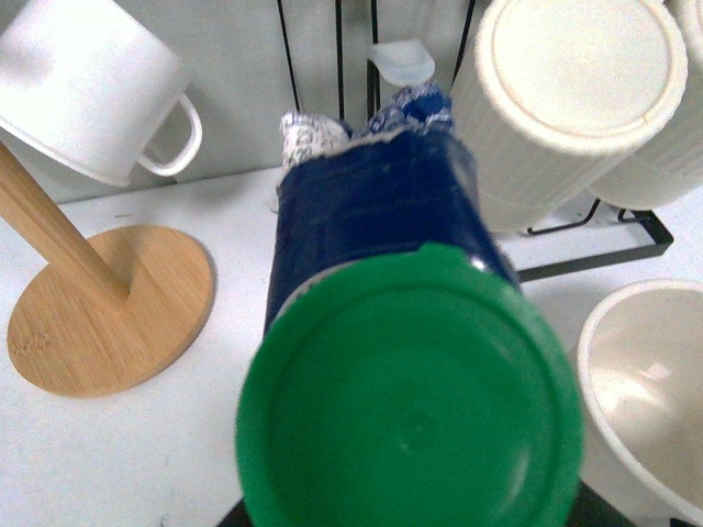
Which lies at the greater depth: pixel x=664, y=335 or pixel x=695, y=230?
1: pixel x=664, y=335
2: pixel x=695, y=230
2
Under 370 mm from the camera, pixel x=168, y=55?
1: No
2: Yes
2
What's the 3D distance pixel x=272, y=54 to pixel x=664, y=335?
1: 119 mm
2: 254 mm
2
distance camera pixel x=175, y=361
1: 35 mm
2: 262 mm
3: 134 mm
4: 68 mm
2
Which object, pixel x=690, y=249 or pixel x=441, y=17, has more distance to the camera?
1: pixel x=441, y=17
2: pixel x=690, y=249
2
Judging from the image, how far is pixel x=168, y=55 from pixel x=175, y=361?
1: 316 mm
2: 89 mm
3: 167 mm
3
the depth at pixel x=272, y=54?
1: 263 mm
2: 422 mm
1
